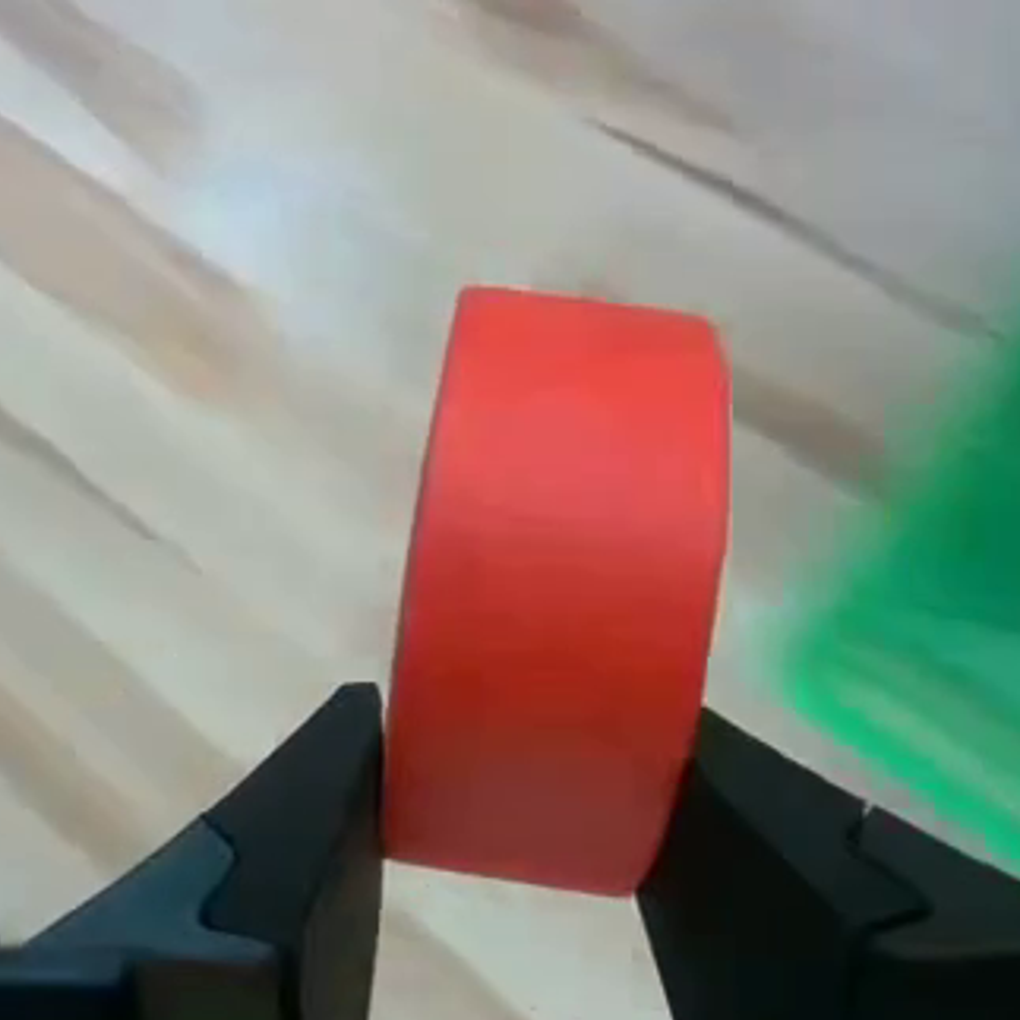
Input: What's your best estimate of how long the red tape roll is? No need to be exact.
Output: 5 cm
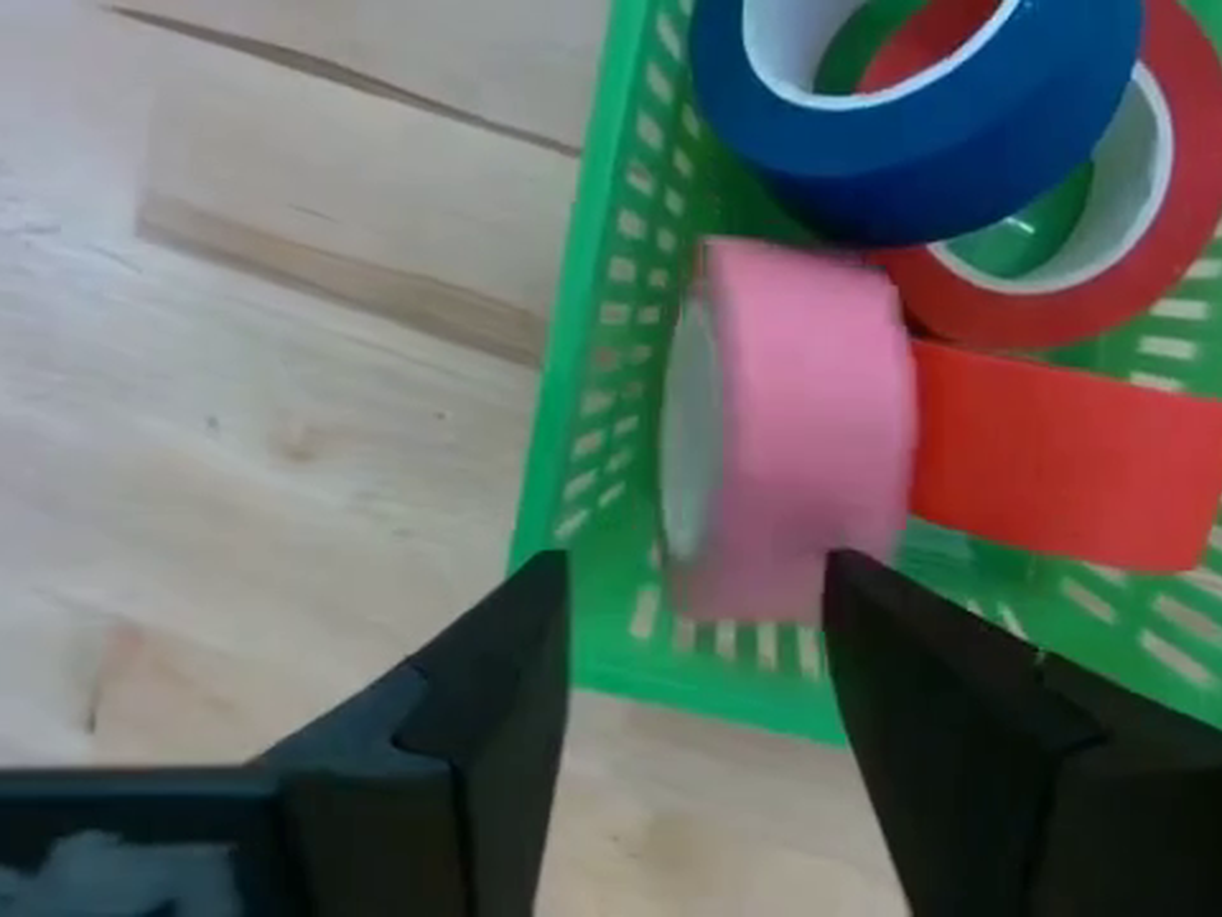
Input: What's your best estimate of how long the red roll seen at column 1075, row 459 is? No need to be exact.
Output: 4 cm
